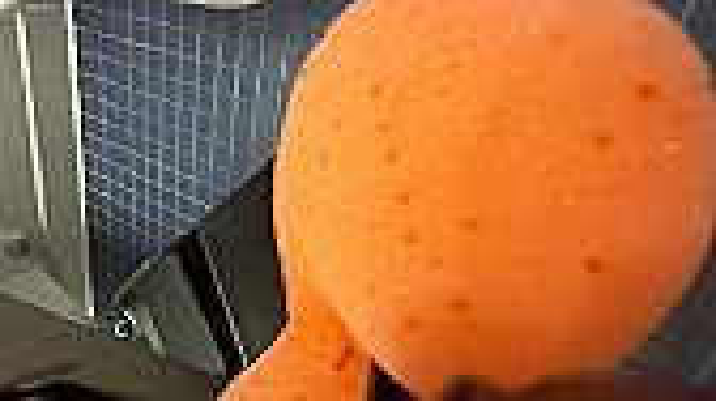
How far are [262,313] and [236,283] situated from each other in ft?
0.179

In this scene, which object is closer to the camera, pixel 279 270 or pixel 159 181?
pixel 279 270

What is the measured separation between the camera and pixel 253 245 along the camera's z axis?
476 mm

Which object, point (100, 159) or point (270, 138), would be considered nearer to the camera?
point (270, 138)

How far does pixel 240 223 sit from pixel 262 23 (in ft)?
1.239

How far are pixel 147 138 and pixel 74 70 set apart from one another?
0.290m

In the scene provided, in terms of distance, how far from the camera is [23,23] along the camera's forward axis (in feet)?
2.692

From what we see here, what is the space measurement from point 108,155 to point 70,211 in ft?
0.800

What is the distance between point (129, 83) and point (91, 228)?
0.498 meters

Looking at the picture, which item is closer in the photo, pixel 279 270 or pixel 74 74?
pixel 279 270

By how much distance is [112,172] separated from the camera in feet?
3.163

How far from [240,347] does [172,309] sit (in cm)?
11.4

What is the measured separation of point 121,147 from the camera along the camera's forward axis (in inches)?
36.17

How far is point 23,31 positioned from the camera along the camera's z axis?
2.712 feet

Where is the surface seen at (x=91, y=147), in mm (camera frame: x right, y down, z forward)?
(-678, -150, 979)

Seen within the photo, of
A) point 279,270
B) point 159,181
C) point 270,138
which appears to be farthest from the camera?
point 159,181

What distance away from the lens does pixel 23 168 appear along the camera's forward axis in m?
0.922

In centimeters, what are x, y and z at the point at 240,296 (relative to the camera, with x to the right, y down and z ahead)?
(-14.7, 12.7, 51.0)

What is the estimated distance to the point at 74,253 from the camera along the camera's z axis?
110.4cm

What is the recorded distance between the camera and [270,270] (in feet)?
1.545

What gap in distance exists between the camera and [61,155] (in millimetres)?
980

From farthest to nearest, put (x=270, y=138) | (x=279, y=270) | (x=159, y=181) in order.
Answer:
(x=159, y=181) > (x=270, y=138) > (x=279, y=270)

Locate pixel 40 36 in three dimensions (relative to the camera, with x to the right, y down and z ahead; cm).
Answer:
(-71.0, -38.7, 85.2)
